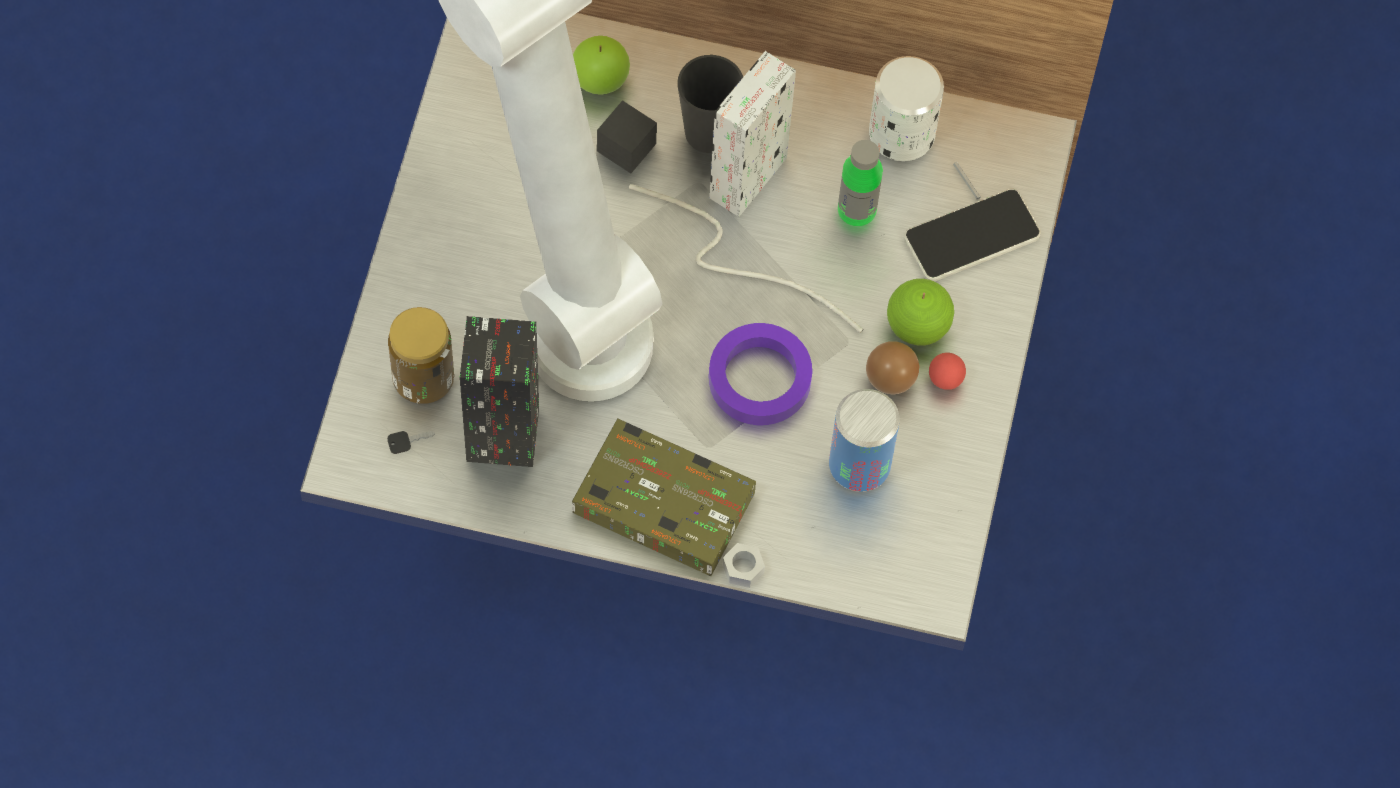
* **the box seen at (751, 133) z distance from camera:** 3.64m
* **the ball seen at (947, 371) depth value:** 3.67m
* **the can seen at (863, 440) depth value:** 3.54m
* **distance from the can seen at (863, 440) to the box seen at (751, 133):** 0.35m
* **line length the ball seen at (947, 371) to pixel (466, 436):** 0.52m
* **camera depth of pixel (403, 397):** 3.68m
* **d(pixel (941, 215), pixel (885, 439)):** 0.35m
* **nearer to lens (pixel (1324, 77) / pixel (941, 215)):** Pixel (941, 215)
